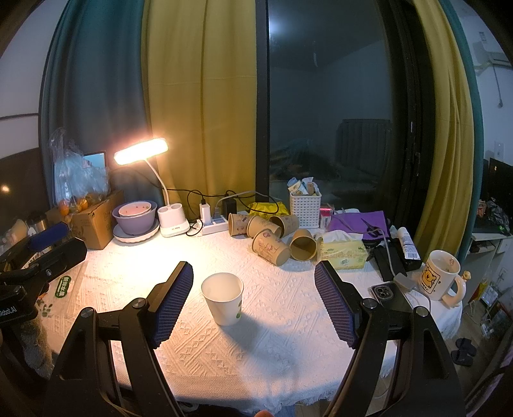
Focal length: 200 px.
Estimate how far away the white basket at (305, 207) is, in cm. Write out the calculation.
Actual size: about 9.8 cm
Opposite edges: (290, 210), (319, 212)
Apparent size = sqrt((319 - 290)^2 + (212 - 210)^2) = 29 px
Distance = focal length * actual size / apparent size = 200 * 9.8 / 29 = 67.6 cm
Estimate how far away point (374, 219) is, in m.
0.581
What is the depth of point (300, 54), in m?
0.632
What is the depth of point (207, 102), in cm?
52.9
